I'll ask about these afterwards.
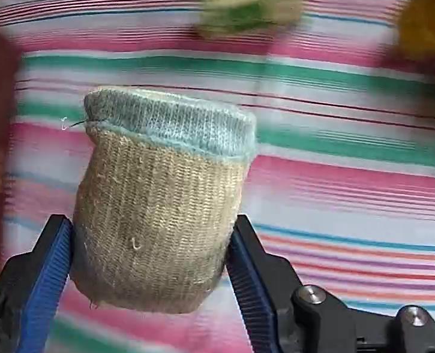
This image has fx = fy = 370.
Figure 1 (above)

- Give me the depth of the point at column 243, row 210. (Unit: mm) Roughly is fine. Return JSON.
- {"result_mm": 196}
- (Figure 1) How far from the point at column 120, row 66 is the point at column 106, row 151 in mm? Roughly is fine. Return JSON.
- {"result_mm": 171}
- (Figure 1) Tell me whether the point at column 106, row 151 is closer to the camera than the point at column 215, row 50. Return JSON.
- {"result": true}
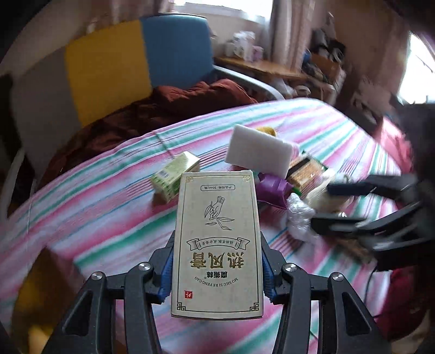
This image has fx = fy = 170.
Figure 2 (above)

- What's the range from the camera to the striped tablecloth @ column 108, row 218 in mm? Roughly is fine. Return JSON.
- {"result_mm": 199}
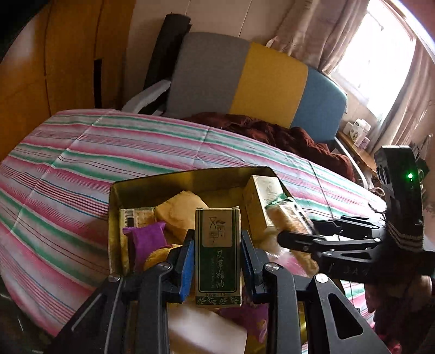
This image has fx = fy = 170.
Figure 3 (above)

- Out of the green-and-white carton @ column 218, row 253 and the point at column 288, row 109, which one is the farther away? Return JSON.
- {"result": "point at column 288, row 109"}
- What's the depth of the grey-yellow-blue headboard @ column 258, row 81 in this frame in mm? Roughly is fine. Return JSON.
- {"result_mm": 774}
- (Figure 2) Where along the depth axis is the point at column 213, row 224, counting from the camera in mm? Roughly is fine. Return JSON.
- {"result_mm": 98}
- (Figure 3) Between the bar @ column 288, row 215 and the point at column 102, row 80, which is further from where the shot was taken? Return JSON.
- {"result": "point at column 102, row 80"}
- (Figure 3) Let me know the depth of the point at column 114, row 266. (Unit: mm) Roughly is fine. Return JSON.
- {"result_mm": 141}
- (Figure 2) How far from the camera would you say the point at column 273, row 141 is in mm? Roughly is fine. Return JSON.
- {"result_mm": 225}
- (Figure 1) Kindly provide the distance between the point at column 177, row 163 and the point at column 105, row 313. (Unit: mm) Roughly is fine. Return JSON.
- {"result_mm": 123}
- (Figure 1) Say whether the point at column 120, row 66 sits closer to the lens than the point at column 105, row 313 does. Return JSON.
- {"result": false}
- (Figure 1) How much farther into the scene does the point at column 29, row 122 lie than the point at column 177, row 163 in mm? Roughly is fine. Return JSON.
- {"result_mm": 150}
